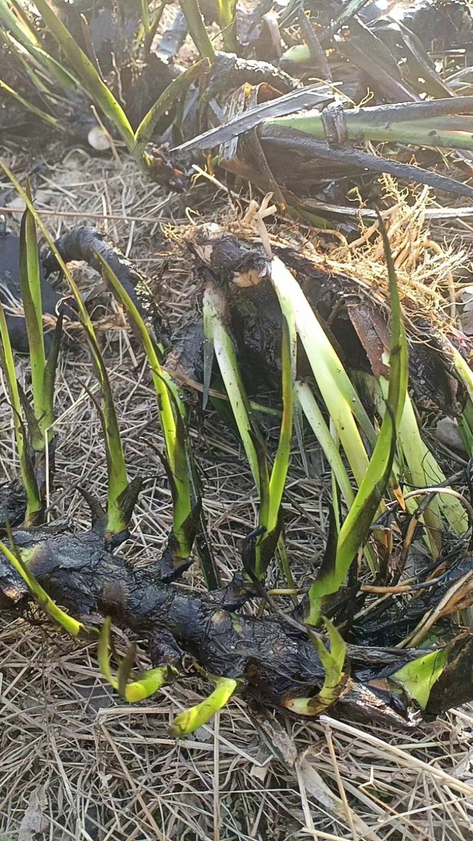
<question>So how long's the young green sprout located at (375, 466)?</question>
<answer>29.0 centimeters.</answer>
